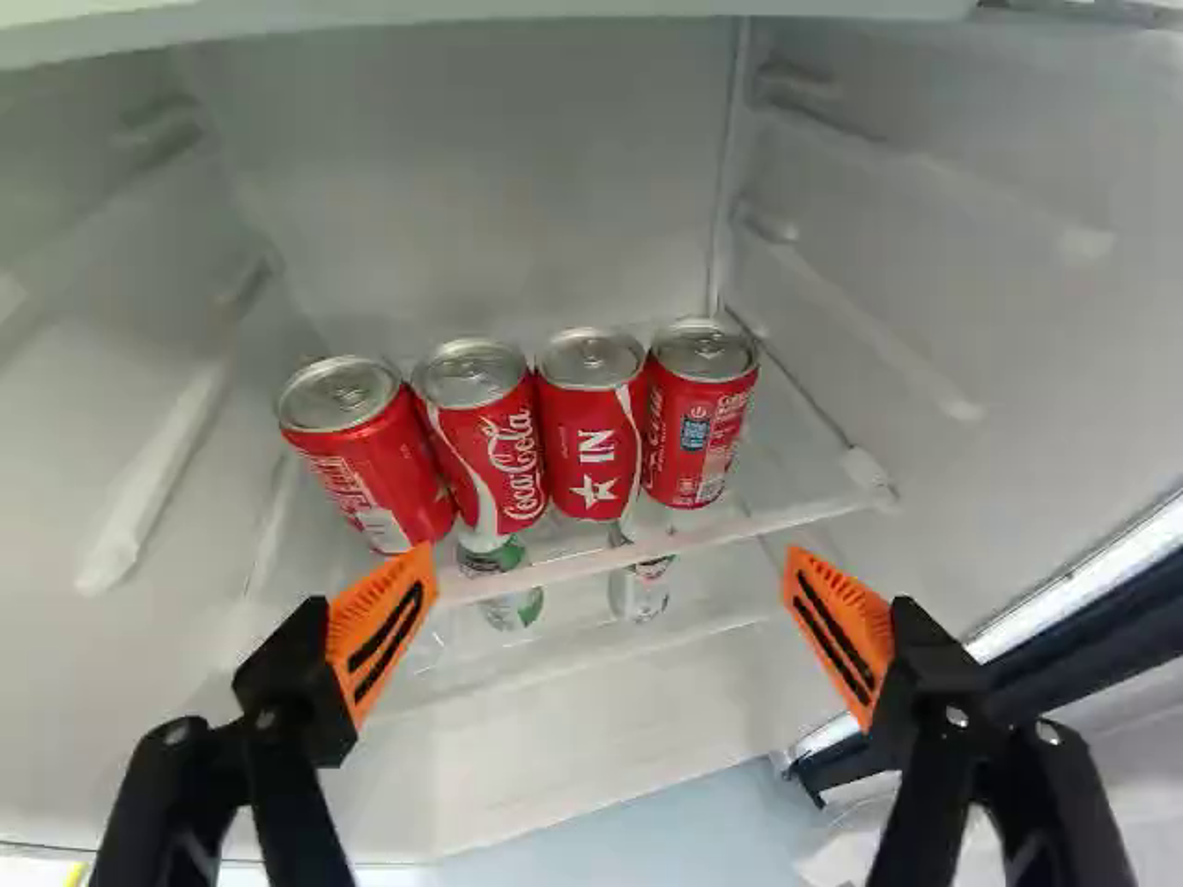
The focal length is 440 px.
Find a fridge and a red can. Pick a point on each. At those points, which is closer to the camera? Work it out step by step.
Fridge: pixel (917, 193), depth ≈ 22.7 cm
Red can: pixel (346, 407), depth ≈ 19.2 cm
Depths: 19.2 < 22.7
Closer to the camera: red can
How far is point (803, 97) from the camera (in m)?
0.288
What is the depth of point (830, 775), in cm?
43.4
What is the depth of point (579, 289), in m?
0.414
